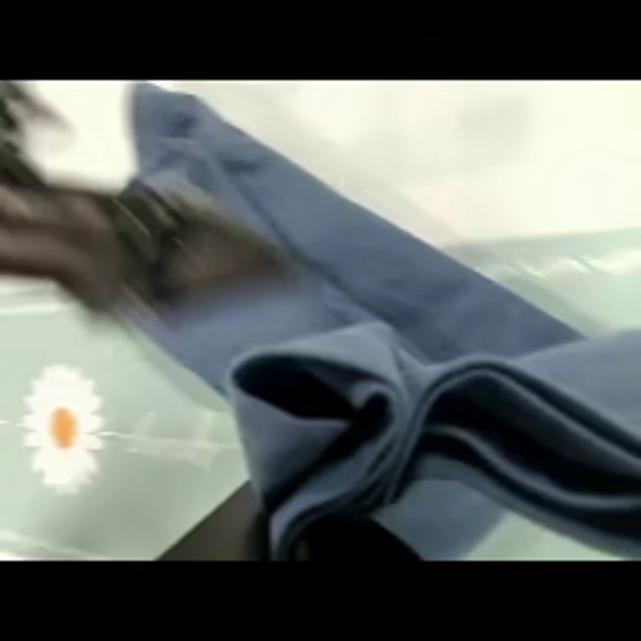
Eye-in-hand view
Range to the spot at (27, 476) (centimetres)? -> 66.2 cm from the camera.
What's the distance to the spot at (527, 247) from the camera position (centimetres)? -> Depth: 38.1 cm.
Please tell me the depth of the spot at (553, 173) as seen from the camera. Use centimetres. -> It's about 37.3 cm away.
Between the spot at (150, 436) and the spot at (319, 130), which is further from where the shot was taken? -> The spot at (150, 436) is the more distant one.
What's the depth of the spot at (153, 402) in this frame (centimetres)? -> Estimated at 55.9 cm.
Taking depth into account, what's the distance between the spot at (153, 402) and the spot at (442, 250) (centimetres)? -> 27.7 cm
